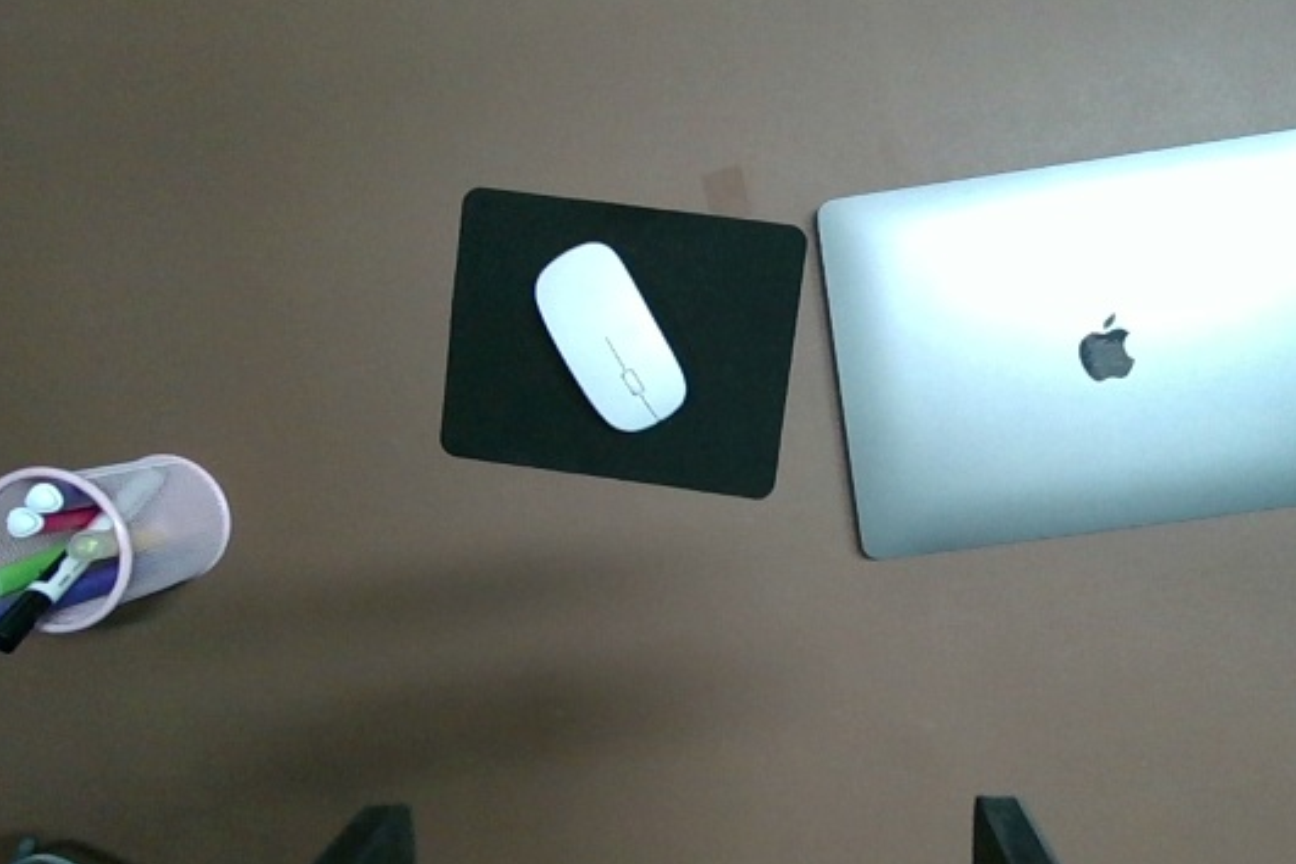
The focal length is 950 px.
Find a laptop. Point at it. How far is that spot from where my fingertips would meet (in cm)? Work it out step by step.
Where the fingertips would meet: pixel (700, 822), depth ≈ 16.4 cm
Laptop: pixel (1119, 342), depth ≈ 53.9 cm
Forward = object depth − fingertip depth = 53.9 − 16.4 = 37.5 cm
Right of the fingertips ≈ 21.6 cm
Down from the fingertips ≈ -13.2 cm
Distance = √(forward² + right² + down²) = √(37.5² + 21.6² + (-13.2)²) = 45.2 cm
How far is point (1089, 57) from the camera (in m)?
0.528
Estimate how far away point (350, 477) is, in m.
0.584
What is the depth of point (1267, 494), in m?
0.544
